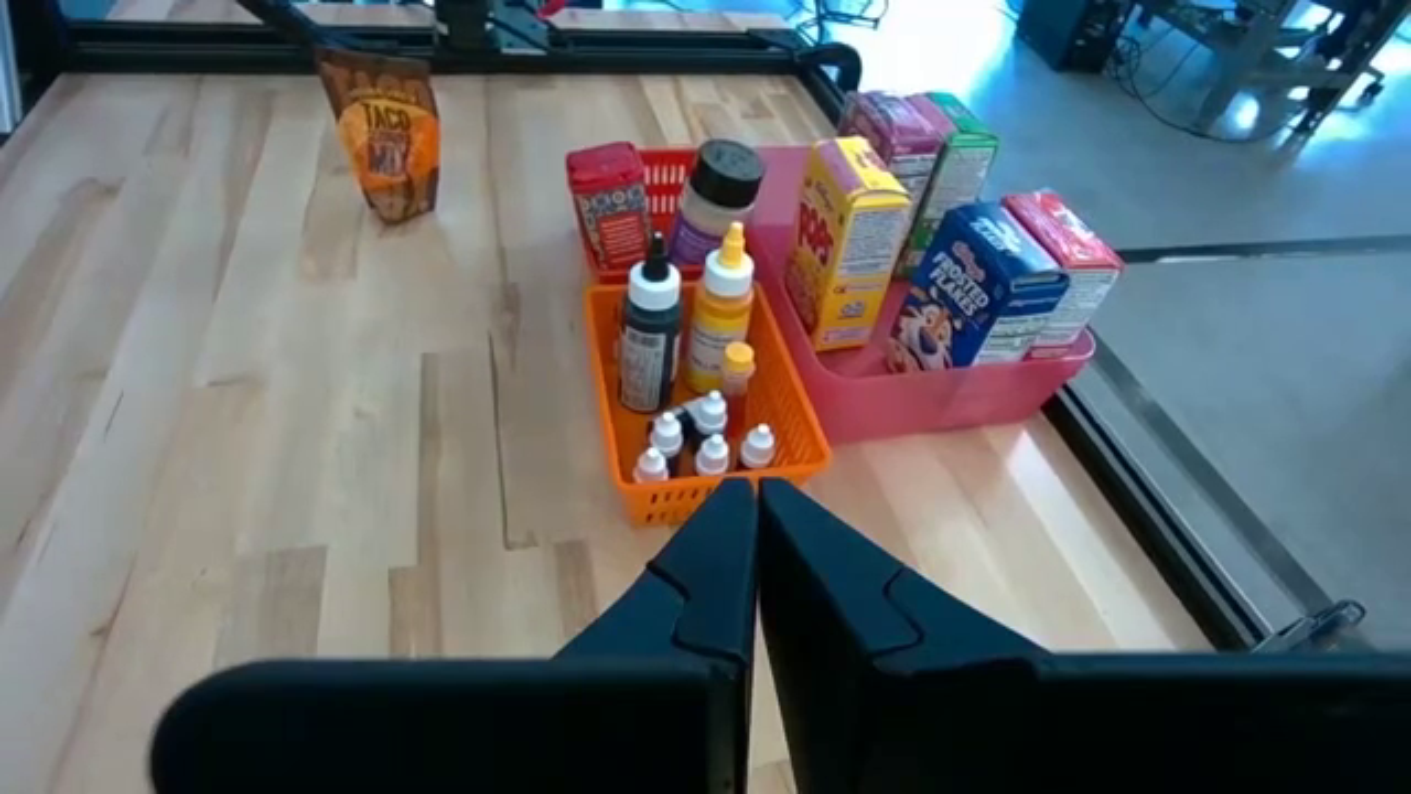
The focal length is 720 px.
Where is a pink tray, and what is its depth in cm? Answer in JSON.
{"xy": [874, 404], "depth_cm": 42.2}
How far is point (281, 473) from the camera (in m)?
0.392
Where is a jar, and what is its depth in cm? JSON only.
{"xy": [728, 175], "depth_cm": 43.4}
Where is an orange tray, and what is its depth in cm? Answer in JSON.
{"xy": [664, 503], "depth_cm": 37.2}
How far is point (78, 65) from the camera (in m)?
0.642
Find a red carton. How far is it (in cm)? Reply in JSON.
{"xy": [1074, 245], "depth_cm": 40.2}
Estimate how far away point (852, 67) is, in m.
0.788
